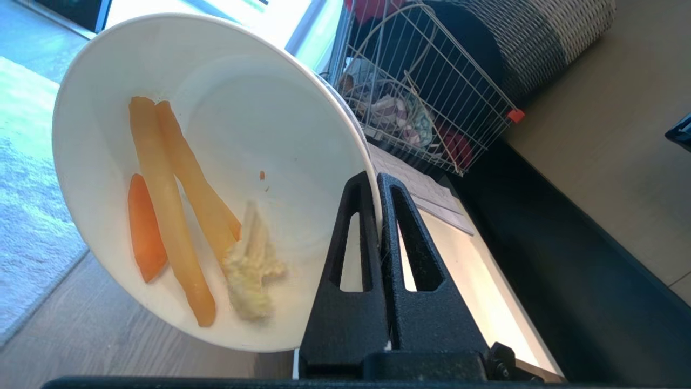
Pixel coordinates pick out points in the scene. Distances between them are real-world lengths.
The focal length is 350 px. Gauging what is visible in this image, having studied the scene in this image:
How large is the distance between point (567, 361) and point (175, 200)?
0.784 meters

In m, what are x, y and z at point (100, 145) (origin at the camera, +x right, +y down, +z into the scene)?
(-0.107, -0.023, 0.151)

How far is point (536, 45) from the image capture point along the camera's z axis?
0.821 metres

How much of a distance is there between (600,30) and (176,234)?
1087 mm

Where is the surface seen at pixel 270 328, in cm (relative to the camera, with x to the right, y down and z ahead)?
(-3.5, 6.2, 16.4)

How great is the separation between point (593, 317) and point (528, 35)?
2.079 ft

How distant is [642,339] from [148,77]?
0.789 metres

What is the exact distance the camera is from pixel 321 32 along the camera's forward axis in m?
1.132

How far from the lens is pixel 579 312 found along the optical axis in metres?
0.671

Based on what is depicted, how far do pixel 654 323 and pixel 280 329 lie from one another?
707 millimetres

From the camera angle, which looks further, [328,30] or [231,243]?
[328,30]

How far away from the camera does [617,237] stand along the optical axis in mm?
679

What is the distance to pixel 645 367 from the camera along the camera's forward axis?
56.5cm

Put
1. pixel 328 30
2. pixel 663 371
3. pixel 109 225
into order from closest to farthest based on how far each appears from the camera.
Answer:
pixel 109 225
pixel 663 371
pixel 328 30

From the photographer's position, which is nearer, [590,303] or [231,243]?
[231,243]

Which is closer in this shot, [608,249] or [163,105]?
[163,105]

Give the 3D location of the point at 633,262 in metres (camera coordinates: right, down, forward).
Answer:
(0.535, 0.120, 0.638)

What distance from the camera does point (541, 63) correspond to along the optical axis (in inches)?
33.12

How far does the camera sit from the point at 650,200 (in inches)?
25.88

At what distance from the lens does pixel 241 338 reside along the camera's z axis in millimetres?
161

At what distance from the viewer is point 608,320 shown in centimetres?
64.0

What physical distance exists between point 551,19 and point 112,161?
947mm

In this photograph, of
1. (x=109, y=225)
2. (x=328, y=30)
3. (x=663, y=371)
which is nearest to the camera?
(x=109, y=225)
